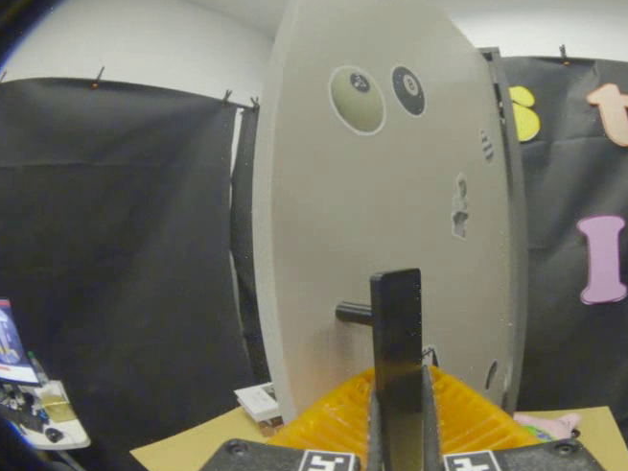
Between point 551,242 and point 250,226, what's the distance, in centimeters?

97.3 centimeters

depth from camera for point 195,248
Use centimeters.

103.1 centimeters

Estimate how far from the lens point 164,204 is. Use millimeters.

972 millimeters

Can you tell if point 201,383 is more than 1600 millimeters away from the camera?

No

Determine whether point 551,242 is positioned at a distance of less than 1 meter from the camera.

Yes

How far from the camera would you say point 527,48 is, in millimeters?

950 millimeters

